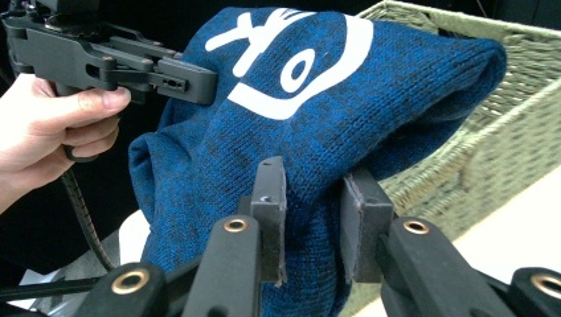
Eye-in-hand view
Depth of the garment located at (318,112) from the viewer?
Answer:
About 94 mm.
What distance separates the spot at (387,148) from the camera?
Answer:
About 101 mm.
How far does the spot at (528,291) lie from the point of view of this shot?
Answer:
About 52 mm.
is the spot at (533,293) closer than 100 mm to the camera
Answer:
Yes.
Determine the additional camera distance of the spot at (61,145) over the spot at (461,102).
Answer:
About 143 mm.
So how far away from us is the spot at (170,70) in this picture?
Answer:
About 192 mm.
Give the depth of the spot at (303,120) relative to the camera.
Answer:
About 97 mm.
